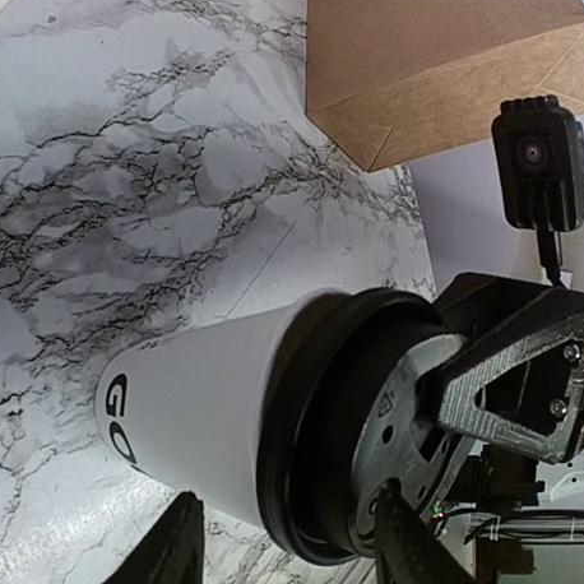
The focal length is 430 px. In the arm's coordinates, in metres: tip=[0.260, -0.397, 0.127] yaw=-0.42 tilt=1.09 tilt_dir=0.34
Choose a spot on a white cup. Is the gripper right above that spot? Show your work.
White cup: at (181, 398)
Going straight down, the gripper lands at: (279, 508)
Offset right in the picture ≈ 0.002 m
Offset up in the picture ≈ 0.026 m
Picture right, in the arm's axes = (cos(yaw), sin(yaw)) = (cos(-0.42), sin(-0.42)) = (0.913, -0.408)
Picture up, in the arm's axes = (-sin(yaw), cos(yaw)) = (0.408, 0.913)
Move = offset right · picture right + offset up · picture up = 0.002 · (0.913, -0.408) + 0.026 · (0.408, 0.913) = (0.012, 0.023) m
New position = tip + move = (0.260, -0.397) + (0.012, 0.023) = (0.272, -0.374) m
Length of the move = √(0.012² + 0.023²) = 0.026 m
Lined up (within 0.02 m)? 0.026 ≥ 0.02, so no
